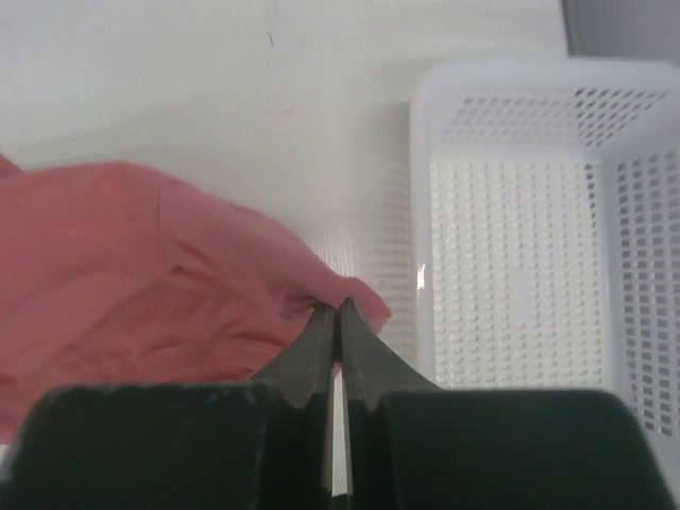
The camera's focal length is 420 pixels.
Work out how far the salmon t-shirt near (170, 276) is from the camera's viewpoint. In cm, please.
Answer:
Depth: 31.3 cm.
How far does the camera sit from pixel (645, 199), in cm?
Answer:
Around 37.1 cm.
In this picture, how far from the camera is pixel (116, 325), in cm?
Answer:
I'd say 30.6 cm.
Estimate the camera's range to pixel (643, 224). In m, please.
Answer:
0.373 m or so.
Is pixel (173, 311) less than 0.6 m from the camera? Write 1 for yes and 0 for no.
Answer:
1
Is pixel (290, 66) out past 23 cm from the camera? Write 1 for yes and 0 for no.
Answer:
1
